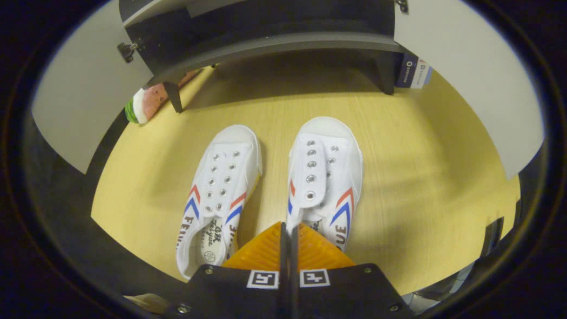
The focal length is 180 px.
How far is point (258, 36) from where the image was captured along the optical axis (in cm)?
24.0

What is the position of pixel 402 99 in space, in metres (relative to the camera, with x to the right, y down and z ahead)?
(0.228, -0.130, 0.259)

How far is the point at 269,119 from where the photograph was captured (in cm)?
28.3

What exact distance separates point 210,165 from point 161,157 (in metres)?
0.17

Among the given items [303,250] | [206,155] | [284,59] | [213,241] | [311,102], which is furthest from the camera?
[284,59]

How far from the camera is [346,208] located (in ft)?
0.51

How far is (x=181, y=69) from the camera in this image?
0.729 feet

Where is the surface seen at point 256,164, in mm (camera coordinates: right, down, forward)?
(-33, 8, 212)

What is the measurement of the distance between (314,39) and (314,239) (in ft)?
0.89

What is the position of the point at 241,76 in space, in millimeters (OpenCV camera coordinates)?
(-106, -234, 383)

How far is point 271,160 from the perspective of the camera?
24.1 centimetres

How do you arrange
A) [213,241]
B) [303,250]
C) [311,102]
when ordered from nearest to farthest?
1. [303,250]
2. [213,241]
3. [311,102]

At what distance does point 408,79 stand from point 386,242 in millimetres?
340

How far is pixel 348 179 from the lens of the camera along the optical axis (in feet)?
0.56

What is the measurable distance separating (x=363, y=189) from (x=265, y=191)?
12.3 cm

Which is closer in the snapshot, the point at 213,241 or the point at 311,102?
the point at 213,241

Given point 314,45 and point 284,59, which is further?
point 284,59

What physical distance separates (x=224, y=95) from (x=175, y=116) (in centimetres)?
13.5

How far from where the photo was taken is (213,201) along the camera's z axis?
179 millimetres

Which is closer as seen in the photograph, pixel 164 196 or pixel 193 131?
pixel 164 196

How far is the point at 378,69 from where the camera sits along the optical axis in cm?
23.9

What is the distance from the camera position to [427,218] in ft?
0.50

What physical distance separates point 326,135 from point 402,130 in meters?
0.14
